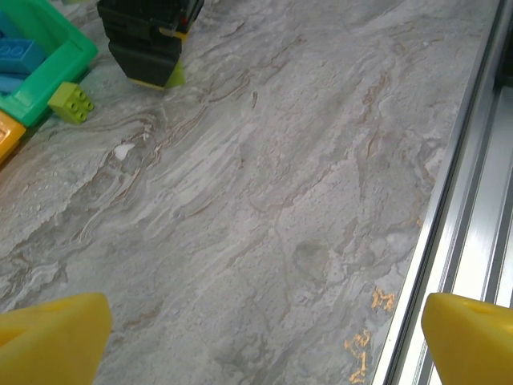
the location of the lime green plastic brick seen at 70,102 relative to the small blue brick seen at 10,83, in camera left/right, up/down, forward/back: 7.0 centimetres to the right, 2.3 centimetres down and 0.9 centimetres back
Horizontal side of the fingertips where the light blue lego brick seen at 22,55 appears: left
